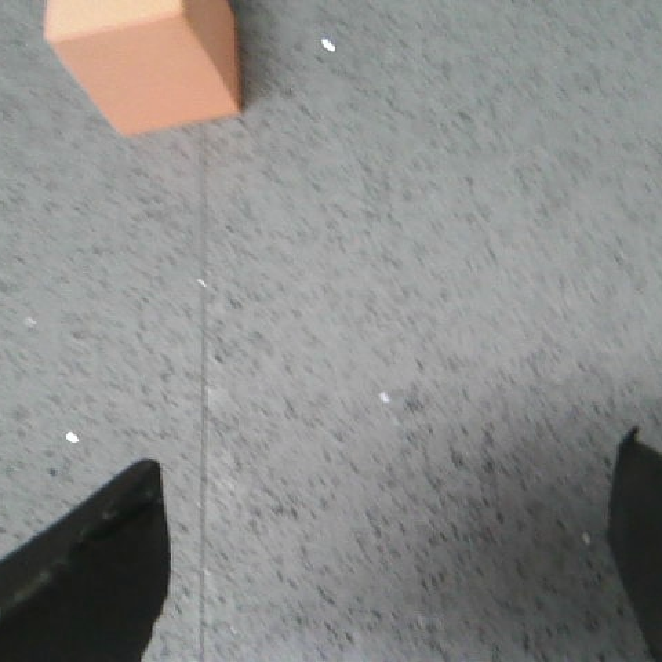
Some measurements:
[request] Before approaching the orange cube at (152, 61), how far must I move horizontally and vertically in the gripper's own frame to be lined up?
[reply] left: 10.0 centimetres / up: 7.0 centimetres
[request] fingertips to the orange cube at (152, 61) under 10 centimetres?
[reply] no
